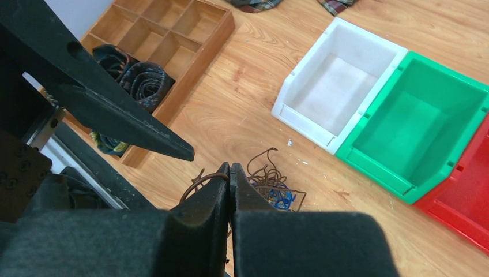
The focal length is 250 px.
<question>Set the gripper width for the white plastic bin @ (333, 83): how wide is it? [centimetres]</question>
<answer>About 12.0 cm across.</answer>
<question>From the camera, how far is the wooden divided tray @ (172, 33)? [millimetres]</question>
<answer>Roughly 484 mm.</answer>
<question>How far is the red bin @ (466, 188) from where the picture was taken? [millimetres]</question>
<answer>It's 359 mm away.</answer>
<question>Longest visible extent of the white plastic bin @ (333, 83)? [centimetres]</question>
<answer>close to 18.6 cm</answer>
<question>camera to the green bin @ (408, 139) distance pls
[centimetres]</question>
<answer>Close to 39.3 cm.</answer>
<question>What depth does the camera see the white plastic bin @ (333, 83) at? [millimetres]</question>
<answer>Roughly 442 mm from the viewpoint.</answer>
